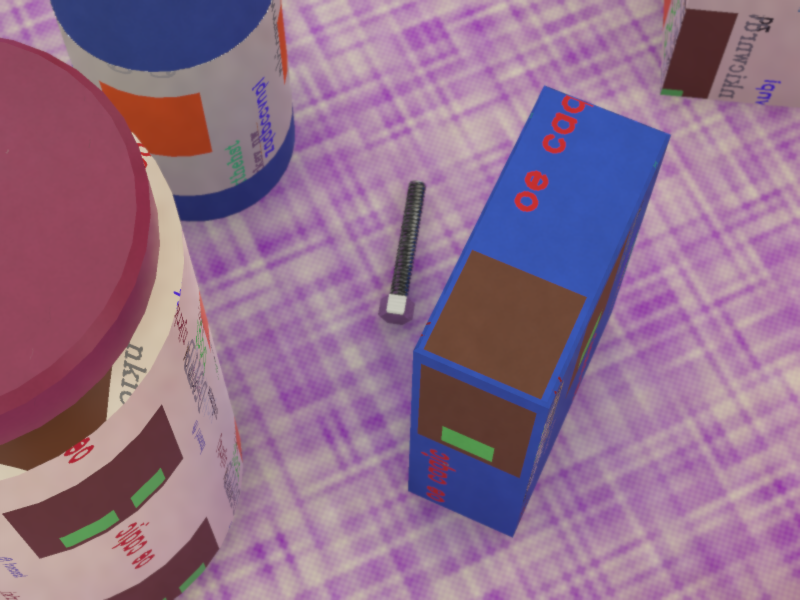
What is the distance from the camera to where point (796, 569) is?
0.367 metres

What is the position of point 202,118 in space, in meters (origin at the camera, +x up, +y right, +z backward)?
(0.043, -0.047, -0.358)

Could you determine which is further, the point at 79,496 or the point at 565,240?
the point at 565,240

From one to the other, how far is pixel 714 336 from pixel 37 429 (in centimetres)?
20.2

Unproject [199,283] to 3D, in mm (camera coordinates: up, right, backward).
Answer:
(4, -53, -397)

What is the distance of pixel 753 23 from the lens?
386 mm

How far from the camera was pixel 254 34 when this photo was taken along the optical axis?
1.127 ft

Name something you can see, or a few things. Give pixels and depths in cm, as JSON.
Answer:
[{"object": "box", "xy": [527, 307], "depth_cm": 29.3}]

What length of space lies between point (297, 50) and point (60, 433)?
7.95 inches

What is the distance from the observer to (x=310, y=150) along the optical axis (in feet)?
1.357

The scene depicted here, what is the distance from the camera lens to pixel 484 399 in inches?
11.64

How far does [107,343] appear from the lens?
0.242 metres

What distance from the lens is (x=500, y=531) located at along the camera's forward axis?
1.210 ft

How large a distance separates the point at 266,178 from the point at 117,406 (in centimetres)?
15.6

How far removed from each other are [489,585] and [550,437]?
0.046 metres

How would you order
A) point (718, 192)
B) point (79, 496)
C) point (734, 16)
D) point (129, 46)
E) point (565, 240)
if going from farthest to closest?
point (718, 192)
point (734, 16)
point (129, 46)
point (565, 240)
point (79, 496)

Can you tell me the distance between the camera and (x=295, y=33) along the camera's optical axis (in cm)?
42.9

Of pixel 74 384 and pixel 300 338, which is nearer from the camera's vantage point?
pixel 74 384
